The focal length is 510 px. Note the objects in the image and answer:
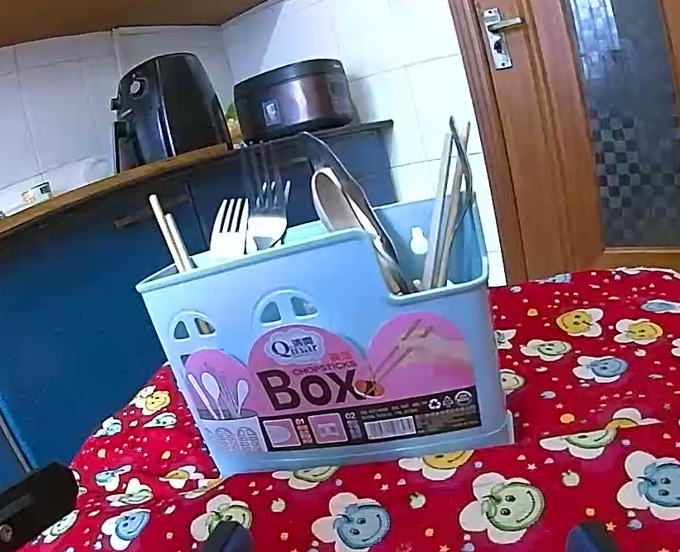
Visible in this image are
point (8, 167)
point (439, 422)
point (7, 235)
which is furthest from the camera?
point (8, 167)

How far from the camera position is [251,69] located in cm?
165.9

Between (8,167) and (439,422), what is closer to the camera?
(439,422)

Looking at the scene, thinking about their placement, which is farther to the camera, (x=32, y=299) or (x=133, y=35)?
(x=133, y=35)

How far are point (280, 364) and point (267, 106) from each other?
117.5cm

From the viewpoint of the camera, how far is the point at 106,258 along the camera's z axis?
2.393ft

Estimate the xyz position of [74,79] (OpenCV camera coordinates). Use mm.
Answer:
(-726, -572, 1189)

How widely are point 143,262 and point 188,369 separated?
0.565m

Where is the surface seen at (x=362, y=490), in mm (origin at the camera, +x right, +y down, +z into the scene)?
(10, 109, 244)

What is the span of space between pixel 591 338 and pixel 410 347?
0.640 ft

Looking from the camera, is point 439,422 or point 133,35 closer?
point 439,422

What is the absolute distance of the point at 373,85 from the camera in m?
1.479

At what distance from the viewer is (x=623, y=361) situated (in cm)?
31.0

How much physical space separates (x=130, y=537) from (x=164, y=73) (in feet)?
3.420

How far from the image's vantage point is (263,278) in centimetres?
24.9

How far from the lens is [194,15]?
1.452 meters

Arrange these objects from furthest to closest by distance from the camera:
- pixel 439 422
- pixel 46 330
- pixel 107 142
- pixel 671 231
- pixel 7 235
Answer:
pixel 107 142, pixel 671 231, pixel 46 330, pixel 7 235, pixel 439 422

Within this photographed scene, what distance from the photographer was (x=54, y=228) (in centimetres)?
65.4

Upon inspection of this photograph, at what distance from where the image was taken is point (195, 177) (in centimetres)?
89.6

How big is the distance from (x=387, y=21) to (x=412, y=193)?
1.789ft

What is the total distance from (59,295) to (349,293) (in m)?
0.583

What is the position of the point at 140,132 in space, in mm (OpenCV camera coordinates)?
(-454, -345, 1074)

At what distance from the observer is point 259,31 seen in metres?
1.595
